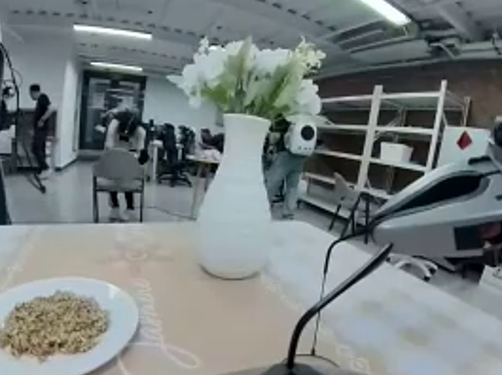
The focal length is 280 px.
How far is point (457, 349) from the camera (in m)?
0.268
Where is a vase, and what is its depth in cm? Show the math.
Position in the image: (233, 214)
Endpoints: (233, 114), (233, 277)
Size in pixels = 277 - 114 = 163 px
Actual size ~ 19.8 cm
Distance from the camera = focal length * actual size / size in pixels = 280 * 19.8 / 163 = 34.0 cm
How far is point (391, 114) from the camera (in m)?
3.987
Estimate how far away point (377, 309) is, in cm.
33.8
